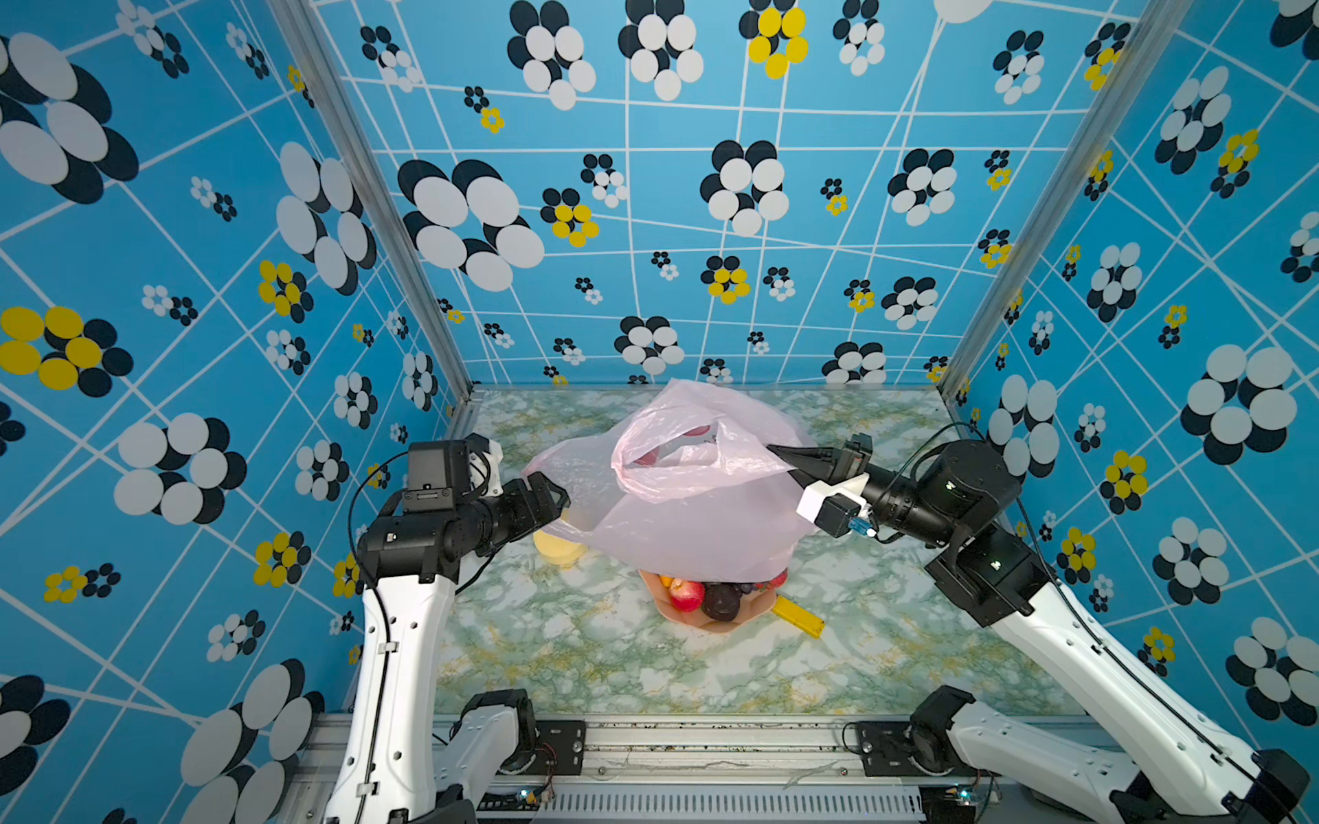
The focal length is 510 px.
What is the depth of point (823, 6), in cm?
71.7
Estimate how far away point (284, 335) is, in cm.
70.2
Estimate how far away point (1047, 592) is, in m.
0.46
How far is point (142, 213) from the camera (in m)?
0.52
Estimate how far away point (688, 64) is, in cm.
76.6
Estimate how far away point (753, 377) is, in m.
1.26
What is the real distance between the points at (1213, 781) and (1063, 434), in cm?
66.0
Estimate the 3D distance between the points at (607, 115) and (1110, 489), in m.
1.01
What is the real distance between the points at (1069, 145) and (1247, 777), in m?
0.89
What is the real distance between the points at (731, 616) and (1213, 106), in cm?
94.9
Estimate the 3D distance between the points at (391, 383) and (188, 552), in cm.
48.1
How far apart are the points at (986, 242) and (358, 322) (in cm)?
116.7
